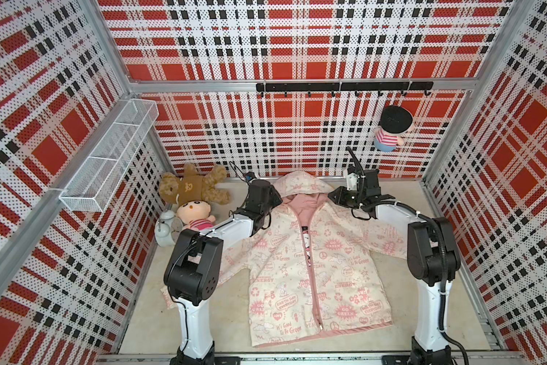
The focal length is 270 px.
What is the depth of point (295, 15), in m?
0.769
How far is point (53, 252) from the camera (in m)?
0.640
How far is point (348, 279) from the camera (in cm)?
92.6
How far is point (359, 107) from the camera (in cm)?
101.1
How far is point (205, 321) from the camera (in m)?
0.626
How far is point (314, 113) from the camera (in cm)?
102.9
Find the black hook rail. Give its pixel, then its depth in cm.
(309, 87), 90.4 cm
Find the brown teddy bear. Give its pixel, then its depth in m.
(191, 186), 1.091 m
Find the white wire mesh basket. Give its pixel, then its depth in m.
(91, 188), 0.695 m
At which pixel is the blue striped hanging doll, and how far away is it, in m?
(395, 120), 0.940 m
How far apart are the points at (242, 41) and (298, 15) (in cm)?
18.4
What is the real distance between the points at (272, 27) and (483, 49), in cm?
66.7
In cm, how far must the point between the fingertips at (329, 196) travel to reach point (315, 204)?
11.3
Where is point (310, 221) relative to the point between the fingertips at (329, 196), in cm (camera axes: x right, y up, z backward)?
-6.9, -9.9, -4.1
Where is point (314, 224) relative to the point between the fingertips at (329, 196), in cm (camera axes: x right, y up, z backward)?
-5.4, -11.2, -4.0
